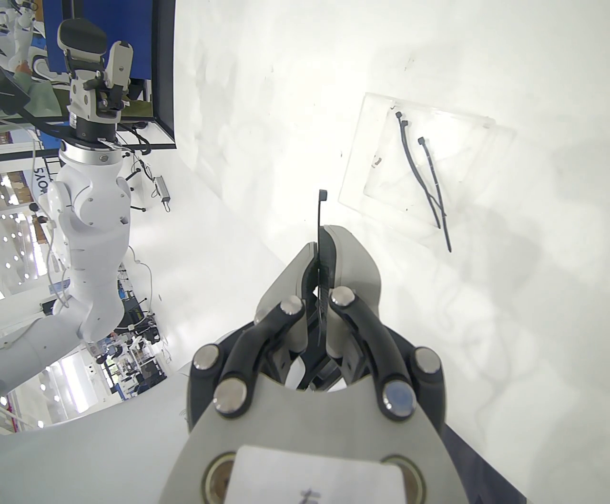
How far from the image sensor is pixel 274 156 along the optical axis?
302 millimetres

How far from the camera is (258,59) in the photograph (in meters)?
0.27

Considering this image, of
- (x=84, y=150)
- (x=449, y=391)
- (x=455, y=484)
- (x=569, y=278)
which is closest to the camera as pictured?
(x=455, y=484)

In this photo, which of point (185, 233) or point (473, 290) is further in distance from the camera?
point (185, 233)

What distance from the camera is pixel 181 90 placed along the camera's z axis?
412 millimetres

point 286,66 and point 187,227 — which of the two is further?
point 187,227

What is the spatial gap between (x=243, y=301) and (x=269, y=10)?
1929 mm

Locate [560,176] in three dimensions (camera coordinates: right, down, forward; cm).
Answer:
(15.9, -4.2, 14.2)

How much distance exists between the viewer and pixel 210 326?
2538mm

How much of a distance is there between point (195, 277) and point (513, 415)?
8.875ft

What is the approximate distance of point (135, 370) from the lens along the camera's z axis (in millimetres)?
3454

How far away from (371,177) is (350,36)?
128 millimetres

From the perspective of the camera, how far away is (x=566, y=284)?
0.507 feet

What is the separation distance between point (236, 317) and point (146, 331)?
309.7 centimetres

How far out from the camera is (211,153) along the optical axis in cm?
40.2

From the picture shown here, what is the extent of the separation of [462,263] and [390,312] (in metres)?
0.09

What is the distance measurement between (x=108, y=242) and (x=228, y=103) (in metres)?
0.32

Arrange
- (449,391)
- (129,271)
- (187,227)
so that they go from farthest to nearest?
(129,271) > (187,227) > (449,391)

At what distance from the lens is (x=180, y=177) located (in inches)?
83.09

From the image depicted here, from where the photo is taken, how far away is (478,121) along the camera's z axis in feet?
0.53

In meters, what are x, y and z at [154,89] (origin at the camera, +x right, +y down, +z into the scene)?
(-0.759, -0.710, 0.998)

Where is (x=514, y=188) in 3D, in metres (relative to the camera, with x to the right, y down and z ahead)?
(0.142, -0.038, 0.160)

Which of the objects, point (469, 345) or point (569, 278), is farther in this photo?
point (469, 345)
